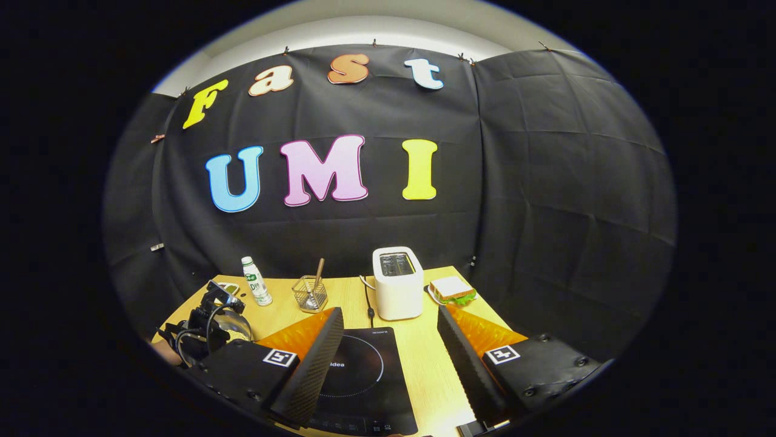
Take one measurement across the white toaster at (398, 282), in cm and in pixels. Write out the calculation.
Actual size ≈ 12.1 cm
Opposite edges: (375, 285), (423, 280)
Size in pixels = √((423 - 375)² + (285 - 280)²) = 48 px
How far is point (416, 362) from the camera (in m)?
0.332
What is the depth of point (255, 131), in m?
0.678
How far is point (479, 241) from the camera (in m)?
1.064
